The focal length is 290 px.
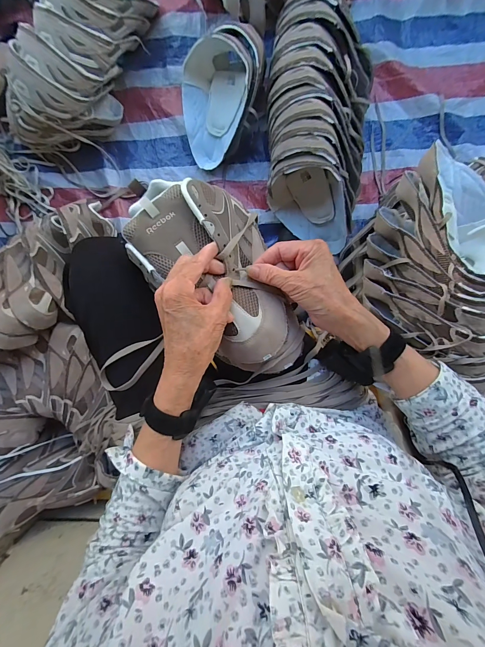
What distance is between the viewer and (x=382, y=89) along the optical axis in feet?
2.400

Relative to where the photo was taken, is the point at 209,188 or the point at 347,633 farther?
the point at 209,188

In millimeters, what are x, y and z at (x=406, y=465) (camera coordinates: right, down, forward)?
(153, 133, 269)

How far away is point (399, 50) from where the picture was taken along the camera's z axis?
0.726 meters

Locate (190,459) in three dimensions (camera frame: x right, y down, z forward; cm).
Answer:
(-6.1, 15.9, 33.6)

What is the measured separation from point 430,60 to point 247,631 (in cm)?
113.5

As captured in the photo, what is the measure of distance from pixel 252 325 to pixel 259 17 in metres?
0.788

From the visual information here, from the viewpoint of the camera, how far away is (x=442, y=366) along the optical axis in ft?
1.014

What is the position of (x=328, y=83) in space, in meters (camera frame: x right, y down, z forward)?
(0.178, -0.498, 0.597)

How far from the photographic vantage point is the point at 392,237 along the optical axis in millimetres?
526

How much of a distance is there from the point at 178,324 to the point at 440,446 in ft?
1.026

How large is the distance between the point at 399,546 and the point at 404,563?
0.013 metres

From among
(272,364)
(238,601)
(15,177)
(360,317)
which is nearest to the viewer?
(238,601)

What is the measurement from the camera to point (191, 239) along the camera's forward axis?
0.334 metres

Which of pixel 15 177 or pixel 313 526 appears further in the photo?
pixel 15 177

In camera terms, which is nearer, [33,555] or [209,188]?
[209,188]

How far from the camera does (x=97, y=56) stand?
2.091 ft

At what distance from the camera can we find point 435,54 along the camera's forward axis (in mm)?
740

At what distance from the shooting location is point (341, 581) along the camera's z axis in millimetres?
170

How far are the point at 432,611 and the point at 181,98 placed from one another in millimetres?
970

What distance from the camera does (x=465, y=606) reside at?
160 millimetres

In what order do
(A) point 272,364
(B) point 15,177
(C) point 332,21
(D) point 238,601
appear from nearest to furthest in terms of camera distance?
(D) point 238,601, (A) point 272,364, (C) point 332,21, (B) point 15,177

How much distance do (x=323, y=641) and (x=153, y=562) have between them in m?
0.124
